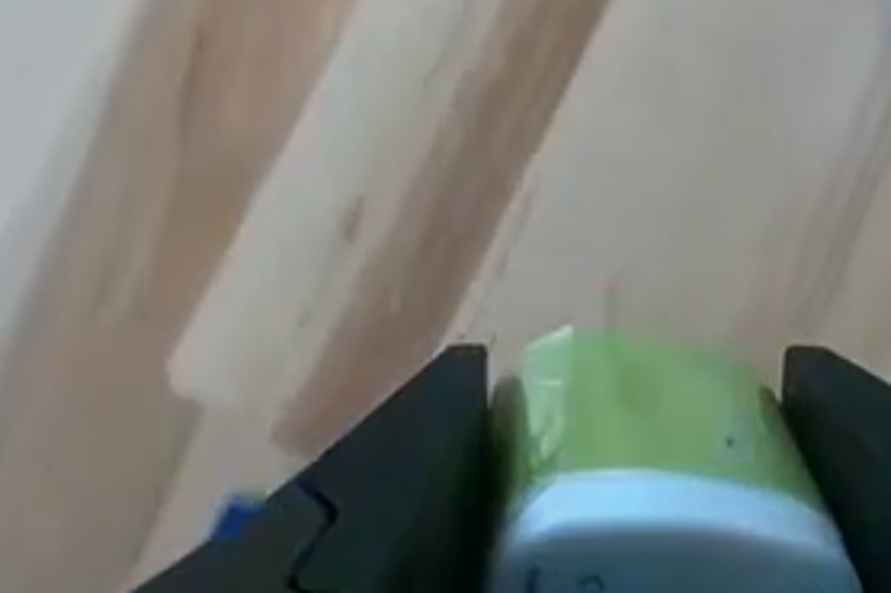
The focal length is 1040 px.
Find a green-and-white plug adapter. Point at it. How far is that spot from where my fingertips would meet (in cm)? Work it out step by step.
Where the fingertips would meet: at (625, 406), depth: about 11.0 cm
Green-and-white plug adapter: at (658, 524), depth: about 7.4 cm
Forward = object depth - fingertip depth = 7.4 - 11.0 = -3.6 cm
Right of the fingertips: about -0.1 cm
Down from the fingertips: about 0.2 cm
Straight-line distance = sqrt(forward^2 + right^2 + down^2) = sqrt((-3.6)^2 + (-0.1)^2 + 0.2^2) = 3.6 cm
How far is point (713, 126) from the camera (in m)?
0.185
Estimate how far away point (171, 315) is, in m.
0.191
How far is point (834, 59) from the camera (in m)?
0.185
